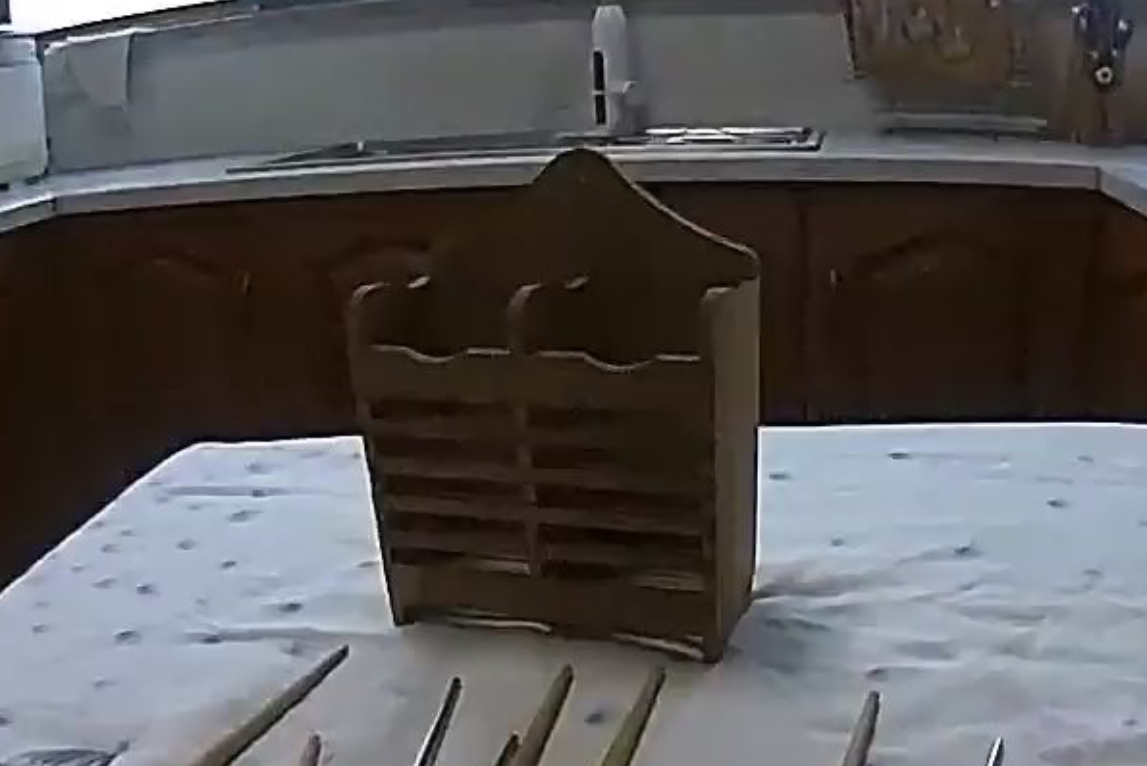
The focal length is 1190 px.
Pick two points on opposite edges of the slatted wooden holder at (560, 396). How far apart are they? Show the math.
Actual size ≈ 19.1 cm
Edges: (547, 629), (556, 158)
Size in pixels = √((556 − 547)² + (629 − 158)²) = 471 px
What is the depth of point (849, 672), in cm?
43.5
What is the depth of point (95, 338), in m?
1.597
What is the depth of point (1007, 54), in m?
1.652
